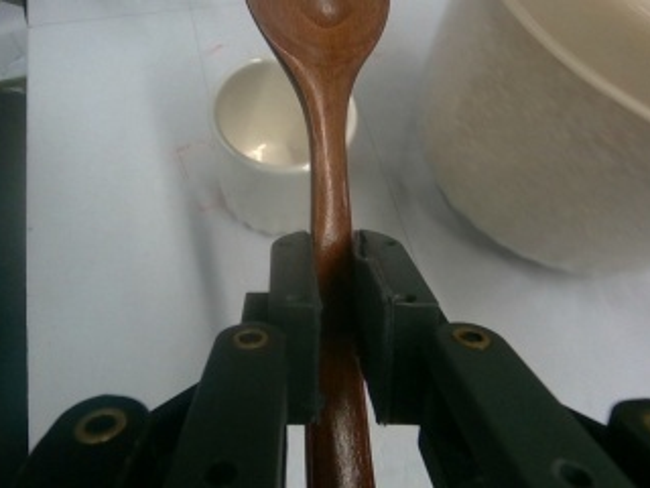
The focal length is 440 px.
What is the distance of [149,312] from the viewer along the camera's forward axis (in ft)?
0.706

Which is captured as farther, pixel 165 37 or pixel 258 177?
pixel 165 37

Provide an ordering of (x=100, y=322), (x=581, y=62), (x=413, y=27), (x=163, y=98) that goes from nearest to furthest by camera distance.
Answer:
1. (x=581, y=62)
2. (x=100, y=322)
3. (x=163, y=98)
4. (x=413, y=27)

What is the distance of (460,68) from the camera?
191mm

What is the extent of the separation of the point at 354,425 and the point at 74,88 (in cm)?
27.1

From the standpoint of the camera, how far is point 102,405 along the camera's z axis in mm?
58

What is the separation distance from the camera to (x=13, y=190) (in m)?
0.321

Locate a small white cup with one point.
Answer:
[271,153]

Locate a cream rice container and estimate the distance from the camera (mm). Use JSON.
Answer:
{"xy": [598, 133], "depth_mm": 150}

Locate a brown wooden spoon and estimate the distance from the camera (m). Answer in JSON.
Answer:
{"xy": [326, 123], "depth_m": 0.104}

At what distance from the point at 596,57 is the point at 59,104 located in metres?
0.270

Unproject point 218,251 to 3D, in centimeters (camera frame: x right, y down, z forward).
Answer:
(-5.7, 0.4, 23.2)

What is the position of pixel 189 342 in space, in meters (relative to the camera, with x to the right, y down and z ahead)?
(-0.066, 0.048, 0.212)

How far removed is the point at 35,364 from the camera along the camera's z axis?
0.199 m

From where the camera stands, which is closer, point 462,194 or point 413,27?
point 462,194

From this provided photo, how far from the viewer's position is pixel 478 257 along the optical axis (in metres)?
0.249

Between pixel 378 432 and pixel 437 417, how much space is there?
15.0 centimetres

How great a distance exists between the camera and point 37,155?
24.0cm

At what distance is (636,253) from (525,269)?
60 mm

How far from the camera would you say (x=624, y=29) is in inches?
4.67
